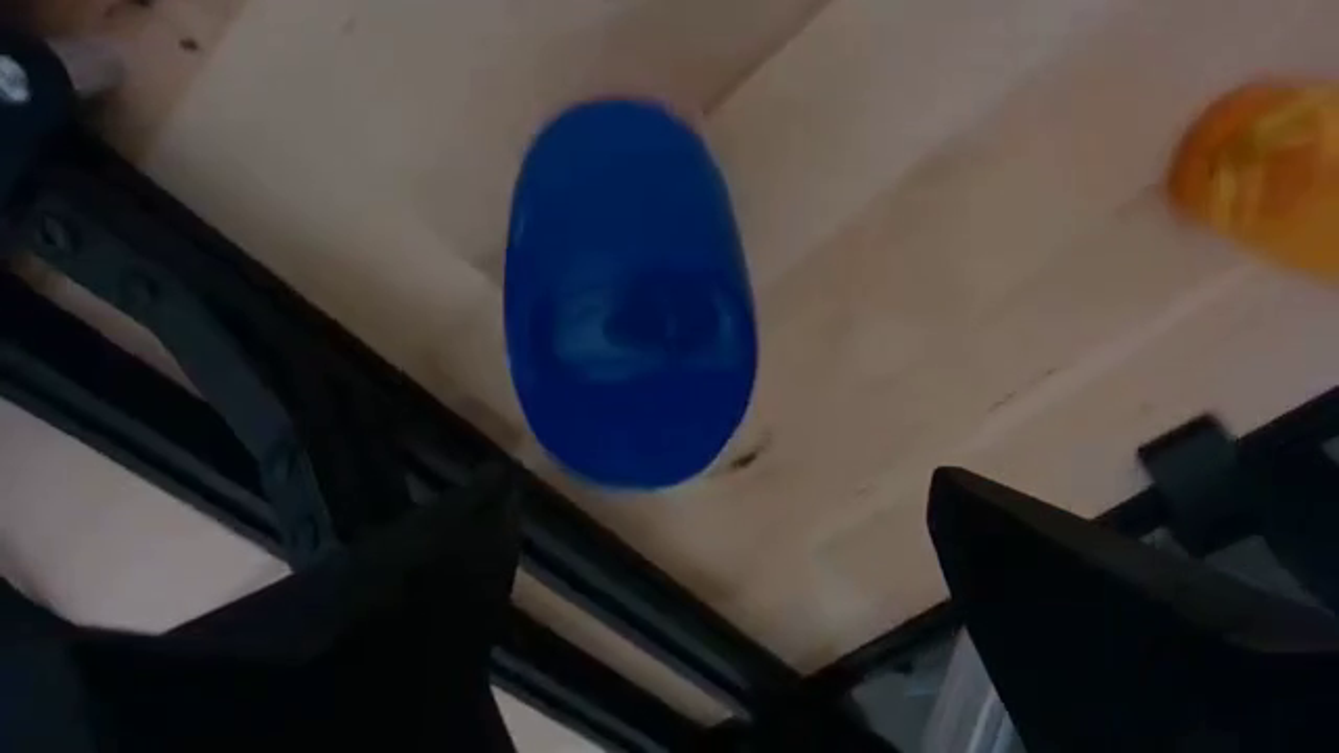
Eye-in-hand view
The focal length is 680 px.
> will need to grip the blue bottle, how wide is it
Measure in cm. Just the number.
3.8
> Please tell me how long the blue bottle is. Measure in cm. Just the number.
6.4
